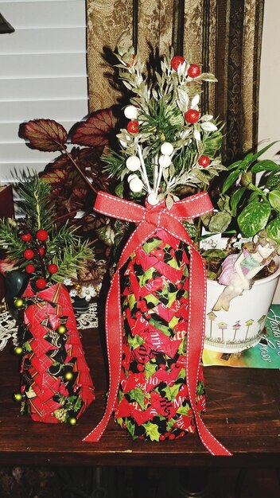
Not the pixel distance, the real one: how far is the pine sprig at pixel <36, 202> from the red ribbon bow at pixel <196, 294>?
approx. 9.8 inches

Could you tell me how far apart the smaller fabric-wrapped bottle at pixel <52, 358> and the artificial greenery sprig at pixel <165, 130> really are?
approx. 13.3 inches

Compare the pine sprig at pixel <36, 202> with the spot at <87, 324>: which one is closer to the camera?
the pine sprig at pixel <36, 202>

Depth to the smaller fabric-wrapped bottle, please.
approx. 38.4 inches

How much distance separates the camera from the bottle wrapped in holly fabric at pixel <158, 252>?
approx. 36.7 inches

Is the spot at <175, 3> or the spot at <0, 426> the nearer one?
the spot at <0, 426>

